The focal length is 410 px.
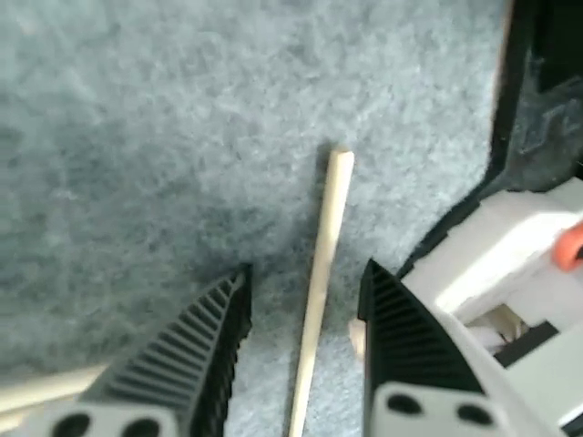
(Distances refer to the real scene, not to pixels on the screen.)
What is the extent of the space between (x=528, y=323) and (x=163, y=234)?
5.21 inches

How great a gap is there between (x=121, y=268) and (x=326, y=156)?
0.058 m

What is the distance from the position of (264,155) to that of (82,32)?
0.044 metres

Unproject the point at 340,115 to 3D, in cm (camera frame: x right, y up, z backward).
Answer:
(1.2, 2.5, -10.0)

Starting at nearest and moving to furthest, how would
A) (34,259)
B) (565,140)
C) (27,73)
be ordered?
(27,73), (34,259), (565,140)

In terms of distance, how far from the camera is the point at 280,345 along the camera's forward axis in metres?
0.146

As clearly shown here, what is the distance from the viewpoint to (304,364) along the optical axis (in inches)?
5.98

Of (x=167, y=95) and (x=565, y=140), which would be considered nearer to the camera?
(x=167, y=95)

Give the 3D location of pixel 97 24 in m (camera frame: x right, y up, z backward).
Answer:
(-0.033, 0.034, -0.071)

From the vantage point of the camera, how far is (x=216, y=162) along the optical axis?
9.5cm

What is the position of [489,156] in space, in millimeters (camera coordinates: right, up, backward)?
(62, 20, -128)

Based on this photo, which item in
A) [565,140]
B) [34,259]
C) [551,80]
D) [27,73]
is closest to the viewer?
[27,73]

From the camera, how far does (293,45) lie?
8.6 cm

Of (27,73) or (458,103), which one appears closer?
(27,73)

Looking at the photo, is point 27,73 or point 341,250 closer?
point 27,73

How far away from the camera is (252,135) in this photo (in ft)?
0.310

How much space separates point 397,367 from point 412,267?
0.064 meters

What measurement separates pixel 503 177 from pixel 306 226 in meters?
0.070

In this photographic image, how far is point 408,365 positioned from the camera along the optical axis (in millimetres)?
88

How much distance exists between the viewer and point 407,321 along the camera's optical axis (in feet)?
0.332

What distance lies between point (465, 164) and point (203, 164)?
8.1 cm

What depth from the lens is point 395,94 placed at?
102 millimetres

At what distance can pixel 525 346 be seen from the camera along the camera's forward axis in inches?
5.60
